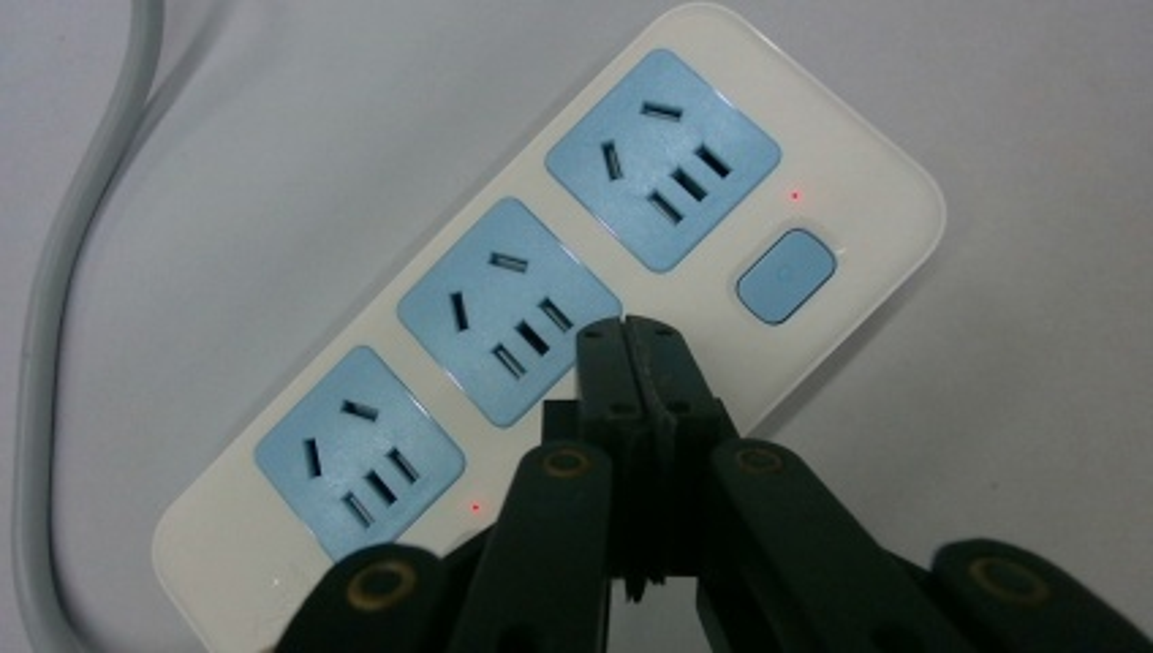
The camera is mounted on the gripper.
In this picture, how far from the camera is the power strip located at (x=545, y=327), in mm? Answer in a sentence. The range from the camera to the power strip located at (x=545, y=327) is 115 mm.
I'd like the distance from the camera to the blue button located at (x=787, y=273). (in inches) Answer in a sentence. The camera sees the blue button located at (x=787, y=273) at a depth of 4.3 in.
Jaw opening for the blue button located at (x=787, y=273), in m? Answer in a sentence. In reality, the blue button located at (x=787, y=273) is 0.011 m wide.
